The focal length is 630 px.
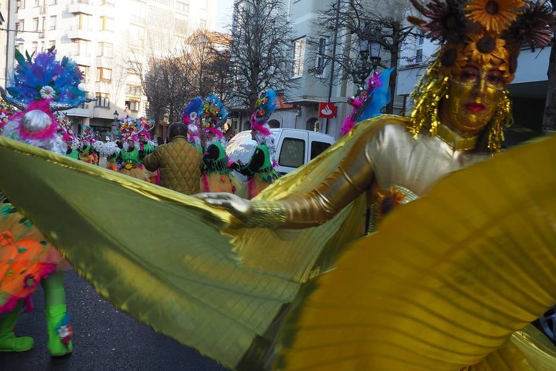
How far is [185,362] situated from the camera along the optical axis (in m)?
4.74

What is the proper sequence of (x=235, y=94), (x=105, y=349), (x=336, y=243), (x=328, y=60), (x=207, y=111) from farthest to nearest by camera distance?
1. (x=235, y=94)
2. (x=328, y=60)
3. (x=207, y=111)
4. (x=105, y=349)
5. (x=336, y=243)

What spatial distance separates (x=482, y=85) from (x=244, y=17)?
2646 cm

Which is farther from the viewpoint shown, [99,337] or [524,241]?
[99,337]

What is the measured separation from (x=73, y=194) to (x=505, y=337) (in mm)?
1247

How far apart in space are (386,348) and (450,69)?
106cm

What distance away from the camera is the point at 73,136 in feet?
27.9

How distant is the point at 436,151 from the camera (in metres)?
2.10

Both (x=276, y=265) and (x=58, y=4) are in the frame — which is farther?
(x=58, y=4)

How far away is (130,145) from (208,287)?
39.5 ft

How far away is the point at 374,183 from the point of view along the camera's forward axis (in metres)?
2.12

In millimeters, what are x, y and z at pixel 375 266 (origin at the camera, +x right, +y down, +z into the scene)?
(197, 164, 1279)

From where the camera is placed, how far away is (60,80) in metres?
5.95

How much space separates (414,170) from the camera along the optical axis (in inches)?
81.9

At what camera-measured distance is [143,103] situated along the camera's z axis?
7649 centimetres

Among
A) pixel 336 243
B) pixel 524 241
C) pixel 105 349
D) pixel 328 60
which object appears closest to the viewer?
pixel 524 241

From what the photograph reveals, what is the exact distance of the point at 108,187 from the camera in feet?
5.98

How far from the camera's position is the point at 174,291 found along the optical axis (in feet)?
6.50

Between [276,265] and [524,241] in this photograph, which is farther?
[276,265]

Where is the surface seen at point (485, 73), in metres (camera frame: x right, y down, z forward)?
(0.65, -0.35, 2.02)

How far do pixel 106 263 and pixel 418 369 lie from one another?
1.01m

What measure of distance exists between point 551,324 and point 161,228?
15.2 feet

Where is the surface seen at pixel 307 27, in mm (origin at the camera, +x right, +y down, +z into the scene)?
(1457, -7853, 31827)
